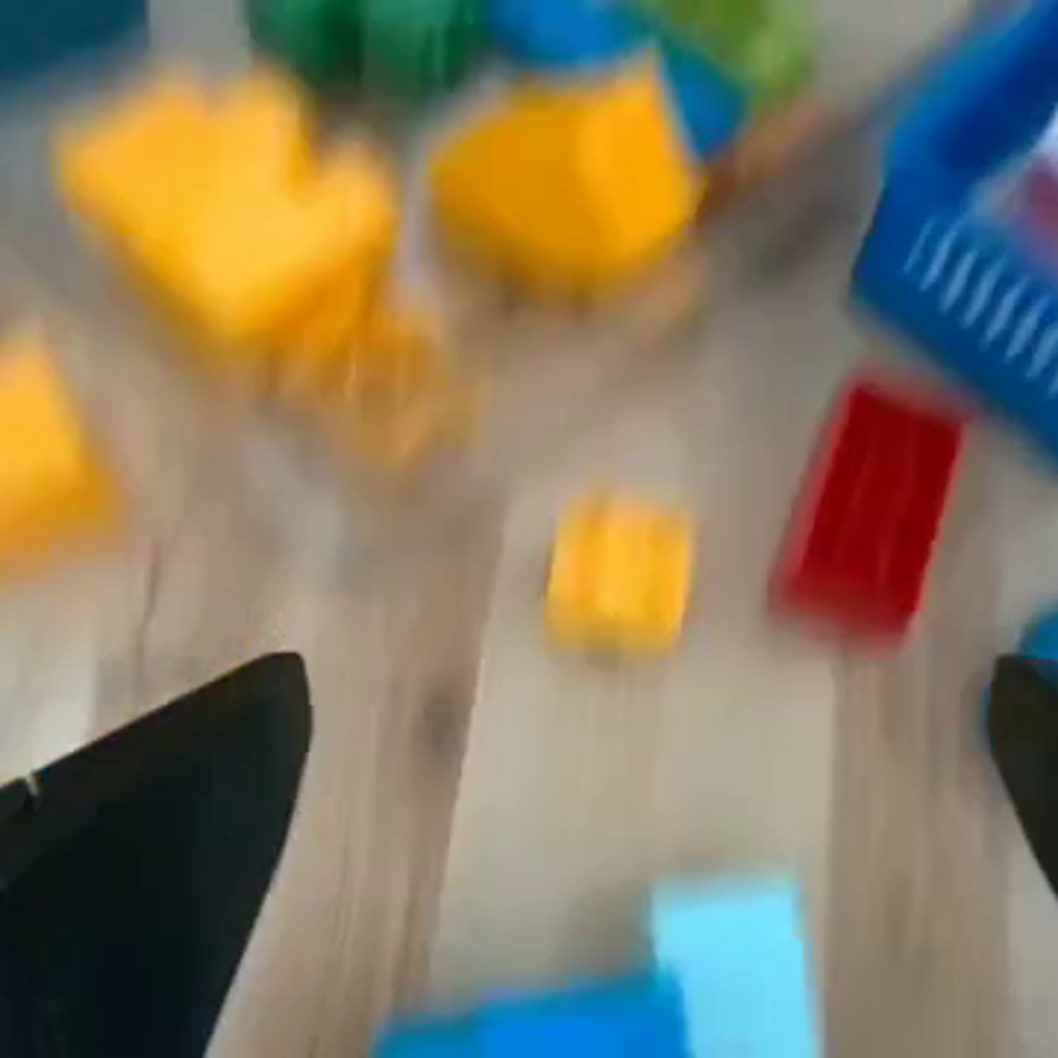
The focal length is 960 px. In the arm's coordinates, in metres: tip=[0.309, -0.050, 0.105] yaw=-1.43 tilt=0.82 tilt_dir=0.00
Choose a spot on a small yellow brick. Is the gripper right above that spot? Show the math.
Small yellow brick: at (615, 568)
Spot straight below the gripper: (542, 853)
Gap right in the picture: about 0.014 m
Gap up in the picture: about 0.060 m
Picture right, in the arm's axes = (cos(yaw), sin(yaw)) = (cos(-1.43), sin(-1.43)) = (0.140, -0.990)
Picture up, in the arm's axes = (-sin(yaw), cos(yaw)) = (0.990, 0.140)
Move = gap right * picture right + gap up * picture up = 0.014 * (0.140, -0.990) + 0.060 * (0.990, 0.140) = (0.061, -0.005) m
Goal = tip + move = (0.309, -0.050) + (0.061, -0.005) = (0.370, -0.055) m
Distance to move = sqrt(0.061^2 + (-0.005)^2) = 0.061 m
Lined up (within 0.02 m)? 0.061 >= 0.02, so no
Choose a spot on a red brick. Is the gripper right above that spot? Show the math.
Red brick: at (871, 506)
Spot straight below the gripper: (542, 853)
Gap right in the picture: about 0.079 m
Gap up in the picture: about 0.082 m
Picture right, in the arm's axes = (cos(yaw), sin(yaw)) = (cos(-1.43), sin(-1.43)) = (0.140, -0.990)
Picture up, in the arm's axes = (-sin(yaw), cos(yaw)) = (0.990, 0.140)
Move = gap right * picture right + gap up * picture up = 0.079 * (0.140, -0.990) + 0.082 * (0.990, 0.140) = (0.092, -0.067) m
Goal = tip + move = (0.309, -0.050) + (0.092, -0.067) = (0.401, -0.117) m
Distance to move = sqrt(0.092^2 + (-0.067)^2) = 0.114 m
Lined up (within 0.02 m)? 0.114 >= 0.02, so no
